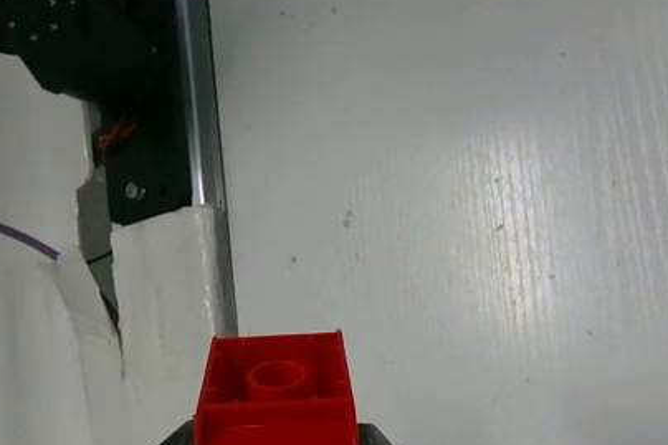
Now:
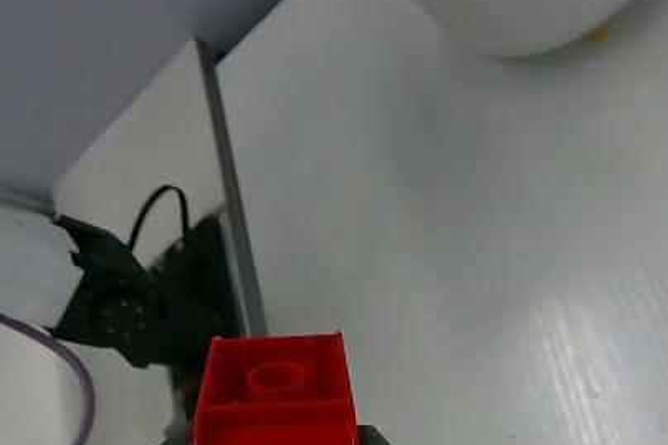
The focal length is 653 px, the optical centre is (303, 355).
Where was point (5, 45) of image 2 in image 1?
out of view
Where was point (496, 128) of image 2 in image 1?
out of view
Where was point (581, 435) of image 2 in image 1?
[581, 234]
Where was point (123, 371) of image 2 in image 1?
[32, 115]
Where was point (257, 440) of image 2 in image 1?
moved
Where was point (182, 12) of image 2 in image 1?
out of view
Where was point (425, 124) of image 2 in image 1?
out of view
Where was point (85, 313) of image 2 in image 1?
out of view
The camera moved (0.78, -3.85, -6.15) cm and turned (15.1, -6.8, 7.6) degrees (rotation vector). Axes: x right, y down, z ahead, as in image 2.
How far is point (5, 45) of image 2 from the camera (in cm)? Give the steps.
Match in image 1: out of view, so can't triangulate
Depth by eye ≈ 59.4 cm
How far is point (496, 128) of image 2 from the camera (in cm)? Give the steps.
Match in image 1: out of view, so can't triangulate
Depth by eye ≈ 39.2 cm
